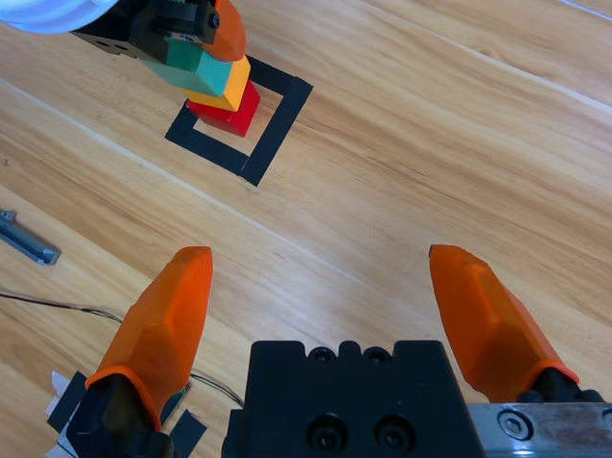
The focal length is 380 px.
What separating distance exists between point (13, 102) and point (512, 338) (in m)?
0.471

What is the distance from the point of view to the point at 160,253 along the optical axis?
341 millimetres

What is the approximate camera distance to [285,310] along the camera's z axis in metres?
0.322

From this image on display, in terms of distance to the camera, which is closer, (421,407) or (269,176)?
(421,407)

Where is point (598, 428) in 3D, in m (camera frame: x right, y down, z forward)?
(0.056, 0.039, 0.071)

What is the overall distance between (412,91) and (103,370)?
31.4 cm

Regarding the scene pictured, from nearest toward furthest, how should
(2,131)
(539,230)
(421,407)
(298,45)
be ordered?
1. (421,407)
2. (539,230)
3. (298,45)
4. (2,131)

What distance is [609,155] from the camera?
29.7 centimetres

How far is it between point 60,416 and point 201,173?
10.19 inches

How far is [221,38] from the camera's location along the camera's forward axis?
20.4 cm

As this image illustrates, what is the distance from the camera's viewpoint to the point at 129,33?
0.164 meters

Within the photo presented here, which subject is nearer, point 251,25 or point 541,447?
point 541,447

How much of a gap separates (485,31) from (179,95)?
27.4 cm

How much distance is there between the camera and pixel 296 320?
320 millimetres

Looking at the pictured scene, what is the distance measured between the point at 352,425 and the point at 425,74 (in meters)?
0.321

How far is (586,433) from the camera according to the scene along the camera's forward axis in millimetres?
70

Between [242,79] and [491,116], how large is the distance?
0.204 meters

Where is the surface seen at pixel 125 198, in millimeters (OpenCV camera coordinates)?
(-168, -28, 351)

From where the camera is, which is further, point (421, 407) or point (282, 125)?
point (282, 125)

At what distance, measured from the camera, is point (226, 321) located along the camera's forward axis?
1.075 feet

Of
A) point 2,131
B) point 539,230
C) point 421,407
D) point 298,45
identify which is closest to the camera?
point 421,407

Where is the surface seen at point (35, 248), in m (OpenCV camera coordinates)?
(-0.250, 0.018, 0.345)

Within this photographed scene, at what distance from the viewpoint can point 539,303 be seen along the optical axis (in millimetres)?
295
